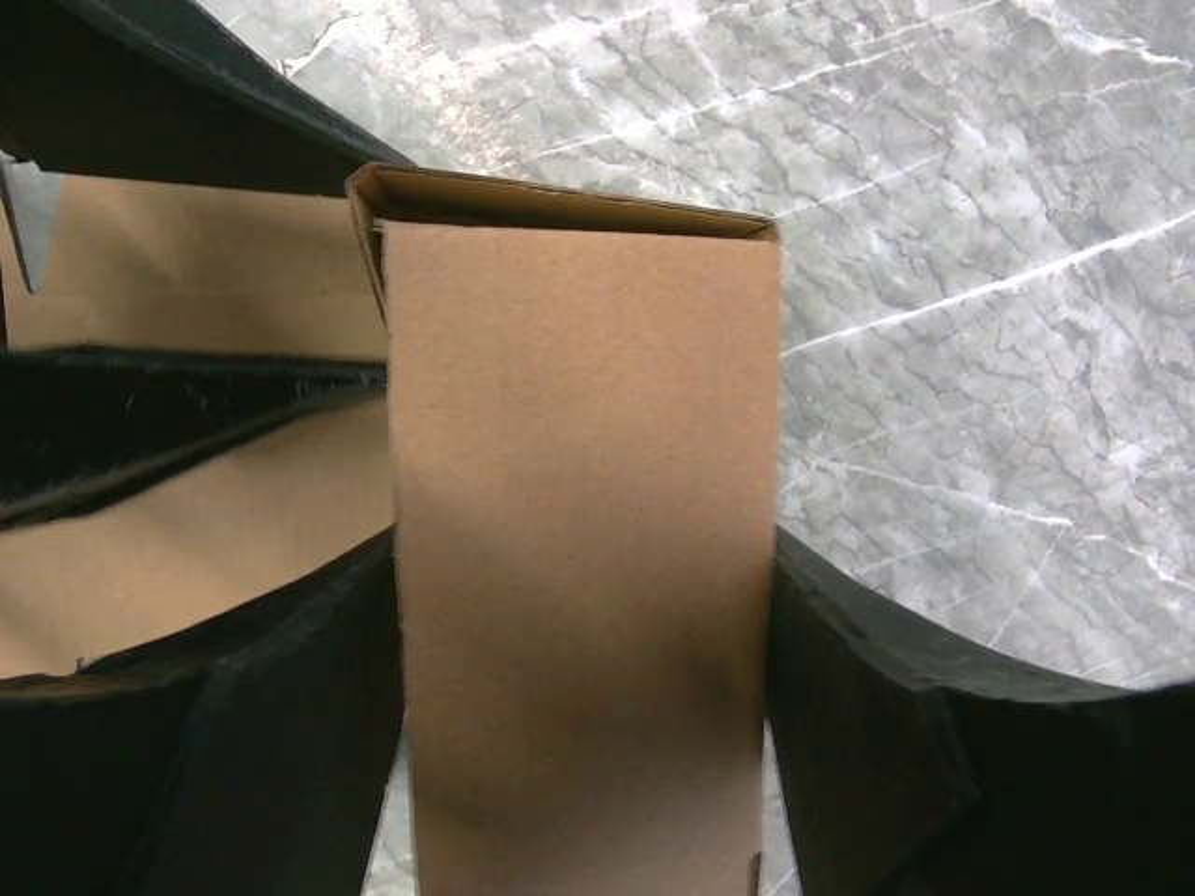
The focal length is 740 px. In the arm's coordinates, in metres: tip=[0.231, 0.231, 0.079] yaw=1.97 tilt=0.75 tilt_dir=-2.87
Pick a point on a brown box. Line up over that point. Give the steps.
Brown box: at (587, 340)
Going straight down, the gripper lands at: (585, 535)
Error right in the picture: about -0.003 m
Error up in the picture: about 0.039 m
Picture right, in the arm's axes = (cos(yaw), sin(yaw)) = (cos(1.97), sin(1.97)) = (-0.389, 0.921)
Picture up, in the arm's axes = (-sin(yaw), cos(yaw)) = (-0.921, -0.389)
Move = error right * picture right + error up * picture up = -0.003 * (-0.389, 0.921) + 0.039 * (-0.921, -0.389) = (-0.035, -0.018) m
Target = tip + move = (0.231, 0.231) + (-0.035, -0.018) = (0.196, 0.213) m
Length of the move = sqrt((-0.035)^2 + (-0.018)^2) = 0.039 m
Lined up before moving (within 0.02 m)? 0.039 >= 0.02, so no
